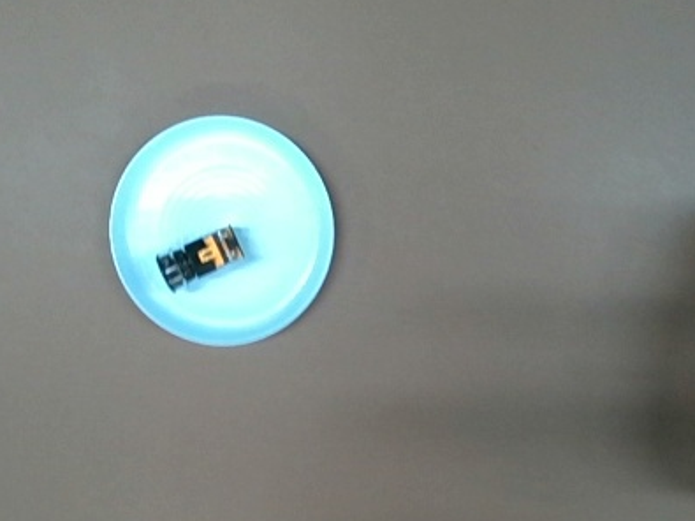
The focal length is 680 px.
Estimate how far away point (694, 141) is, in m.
0.55
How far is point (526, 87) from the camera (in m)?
0.54
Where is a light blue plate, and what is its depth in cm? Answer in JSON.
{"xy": [259, 183], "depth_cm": 55.9}
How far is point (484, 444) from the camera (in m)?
0.60
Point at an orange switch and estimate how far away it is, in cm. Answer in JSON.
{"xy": [204, 257], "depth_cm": 54.2}
